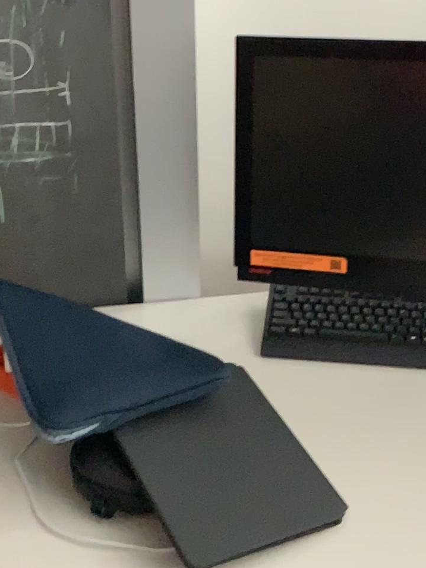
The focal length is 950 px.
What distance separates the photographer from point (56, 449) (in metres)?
1.27

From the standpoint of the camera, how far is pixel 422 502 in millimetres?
1197

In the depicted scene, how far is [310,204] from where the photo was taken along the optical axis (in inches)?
57.3

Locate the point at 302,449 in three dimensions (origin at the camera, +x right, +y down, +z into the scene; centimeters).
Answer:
(12, 21, 127)

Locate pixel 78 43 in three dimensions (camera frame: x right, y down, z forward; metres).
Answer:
(-0.20, -0.36, 1.41)

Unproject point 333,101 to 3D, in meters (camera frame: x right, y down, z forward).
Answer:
(0.18, -0.27, 1.38)

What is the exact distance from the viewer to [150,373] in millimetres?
1235

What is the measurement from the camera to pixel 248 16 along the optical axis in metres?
1.68

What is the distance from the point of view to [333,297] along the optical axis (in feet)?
5.01

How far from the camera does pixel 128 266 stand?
1.61m

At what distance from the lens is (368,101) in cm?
136

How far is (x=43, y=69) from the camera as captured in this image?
142 centimetres
